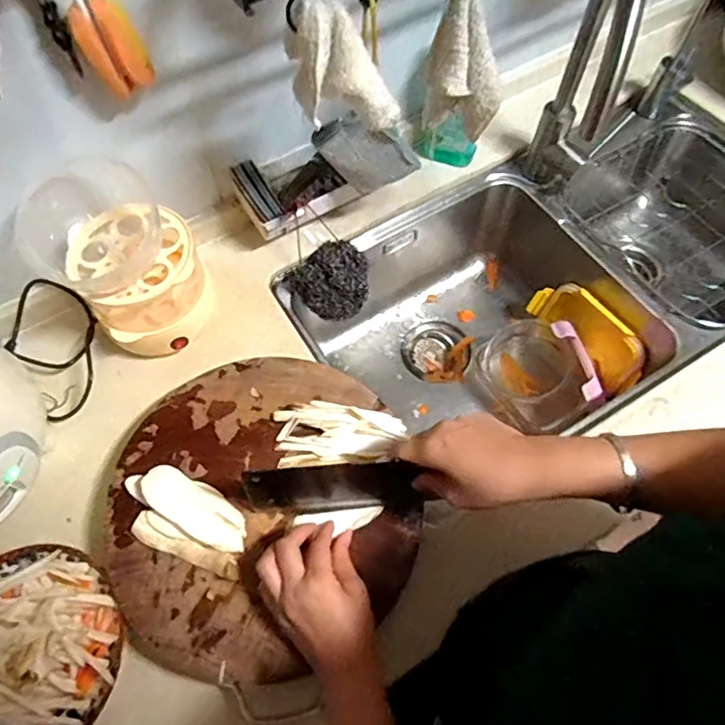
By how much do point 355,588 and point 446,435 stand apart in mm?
161

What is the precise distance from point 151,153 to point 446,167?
1.362 feet

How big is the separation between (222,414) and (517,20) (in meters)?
0.660

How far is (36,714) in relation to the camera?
1.623ft

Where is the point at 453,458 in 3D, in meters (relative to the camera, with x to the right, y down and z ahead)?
(0.073, 0.078, 0.460)

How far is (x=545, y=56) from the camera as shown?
807 millimetres

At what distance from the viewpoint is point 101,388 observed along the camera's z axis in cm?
67.2

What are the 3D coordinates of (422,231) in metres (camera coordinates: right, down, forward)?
(0.096, -0.214, 0.906)

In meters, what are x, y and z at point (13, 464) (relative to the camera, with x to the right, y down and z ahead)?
(-0.346, 0.101, 0.540)

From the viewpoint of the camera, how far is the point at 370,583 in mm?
548

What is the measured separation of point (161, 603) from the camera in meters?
0.531

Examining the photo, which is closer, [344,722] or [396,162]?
[344,722]

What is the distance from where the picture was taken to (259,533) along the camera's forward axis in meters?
0.556

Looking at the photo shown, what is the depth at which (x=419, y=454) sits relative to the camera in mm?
478

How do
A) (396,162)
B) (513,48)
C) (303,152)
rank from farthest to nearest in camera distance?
(513,48), (303,152), (396,162)

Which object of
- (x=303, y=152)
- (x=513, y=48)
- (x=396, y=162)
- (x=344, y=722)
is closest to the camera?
(x=344, y=722)

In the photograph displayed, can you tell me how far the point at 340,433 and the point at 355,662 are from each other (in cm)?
21.3

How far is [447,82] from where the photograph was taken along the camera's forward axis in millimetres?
556

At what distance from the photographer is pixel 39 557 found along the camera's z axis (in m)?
0.568

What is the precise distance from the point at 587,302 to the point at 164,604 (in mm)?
661

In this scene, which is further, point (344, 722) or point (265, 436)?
point (265, 436)

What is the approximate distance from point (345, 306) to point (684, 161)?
585 mm

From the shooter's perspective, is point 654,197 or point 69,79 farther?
point 654,197
